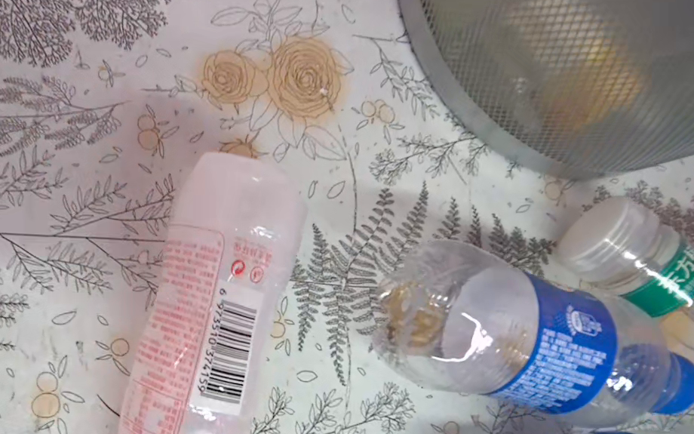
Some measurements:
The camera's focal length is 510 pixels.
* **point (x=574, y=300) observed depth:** 10.1 in
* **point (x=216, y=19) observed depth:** 10.7 in
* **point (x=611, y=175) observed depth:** 13.3 in
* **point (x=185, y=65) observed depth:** 10.3 in
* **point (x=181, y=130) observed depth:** 9.9 in
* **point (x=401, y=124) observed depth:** 12.0 in
